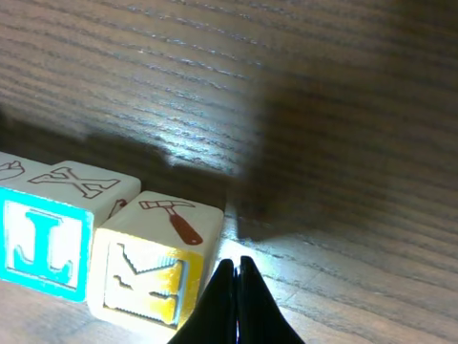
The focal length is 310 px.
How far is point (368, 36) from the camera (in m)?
0.085
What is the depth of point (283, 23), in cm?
8.7
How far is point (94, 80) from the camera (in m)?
0.099
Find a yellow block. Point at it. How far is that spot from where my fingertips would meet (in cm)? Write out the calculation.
Where the fingertips would meet: at (230, 284), depth: about 9.5 cm
Yellow block: at (154, 263), depth: about 7.8 cm
Forward = object depth - fingertip depth = 7.8 - 9.5 = -1.7 cm
Right of the fingertips: about -1.9 cm
Down from the fingertips: about -1.1 cm
Straight-line distance = sqrt(forward^2 + right^2 + down^2) = sqrt((-1.7)^2 + (-1.9)^2 + (-1.1)^2) = 2.8 cm
